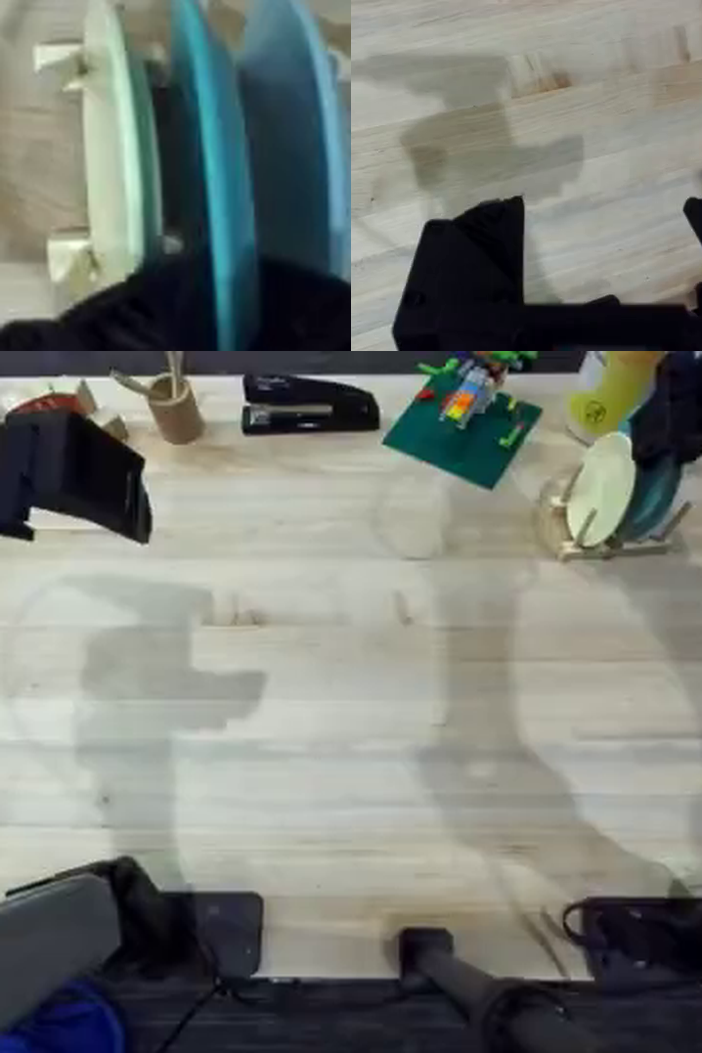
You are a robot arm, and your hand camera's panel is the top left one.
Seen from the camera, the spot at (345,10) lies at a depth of 0.301 meters.
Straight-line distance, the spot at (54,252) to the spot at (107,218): 0.040 meters.
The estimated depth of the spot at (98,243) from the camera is 0.287 meters.
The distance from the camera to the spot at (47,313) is 0.319 meters.
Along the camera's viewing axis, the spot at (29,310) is 0.319 meters out.
